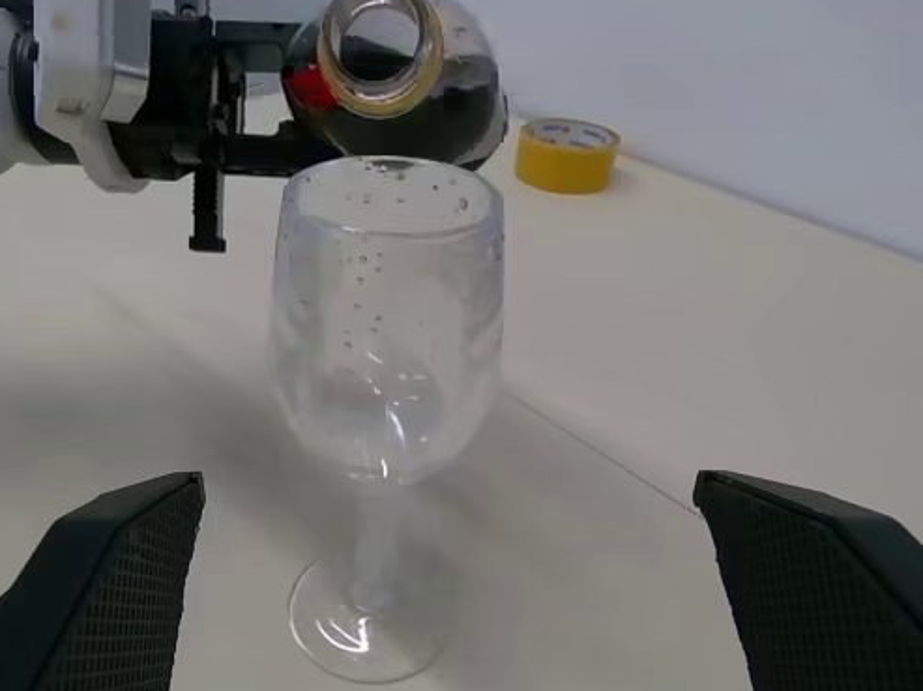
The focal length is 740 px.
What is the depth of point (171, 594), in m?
0.09
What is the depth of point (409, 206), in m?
0.19
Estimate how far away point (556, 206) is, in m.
0.65
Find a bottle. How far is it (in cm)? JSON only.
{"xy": [410, 87], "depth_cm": 20.7}
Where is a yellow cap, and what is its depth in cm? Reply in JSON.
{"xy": [564, 154], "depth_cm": 64.7}
